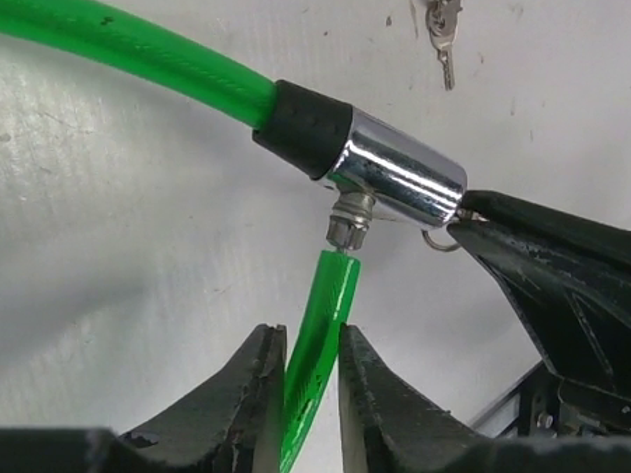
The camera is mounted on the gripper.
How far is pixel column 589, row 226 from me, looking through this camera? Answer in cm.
15.0 cm

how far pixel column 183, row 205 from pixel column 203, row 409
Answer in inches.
3.9 in

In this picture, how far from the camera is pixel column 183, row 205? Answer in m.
0.174 m

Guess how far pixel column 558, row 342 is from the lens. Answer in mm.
183 mm

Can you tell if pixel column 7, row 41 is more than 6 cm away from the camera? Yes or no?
Yes

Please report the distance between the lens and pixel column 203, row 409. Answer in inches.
3.3 in

